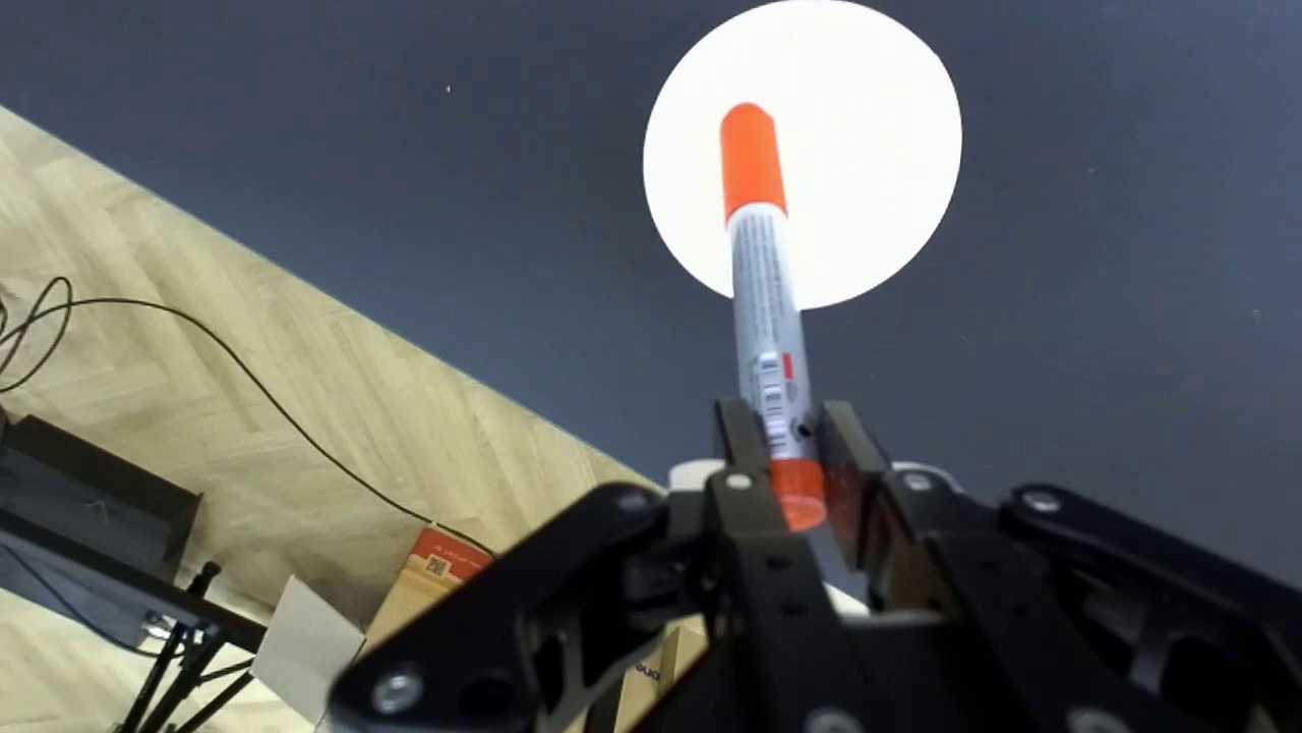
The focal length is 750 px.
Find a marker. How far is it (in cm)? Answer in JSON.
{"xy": [766, 317], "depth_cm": 18.2}
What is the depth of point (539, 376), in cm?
39.5
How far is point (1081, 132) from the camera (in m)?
0.304
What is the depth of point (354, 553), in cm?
158.6
